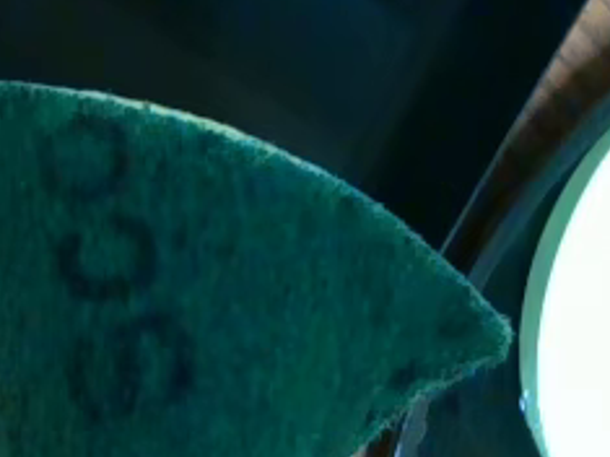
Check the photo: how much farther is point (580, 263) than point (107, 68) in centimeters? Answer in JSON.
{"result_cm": 7.3}
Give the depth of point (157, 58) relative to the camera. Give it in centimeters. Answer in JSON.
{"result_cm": 23.8}
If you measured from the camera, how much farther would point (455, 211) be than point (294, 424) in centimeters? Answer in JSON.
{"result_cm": 17.3}
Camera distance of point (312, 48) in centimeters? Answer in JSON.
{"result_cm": 26.0}
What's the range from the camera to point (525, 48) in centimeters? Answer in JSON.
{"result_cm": 26.3}
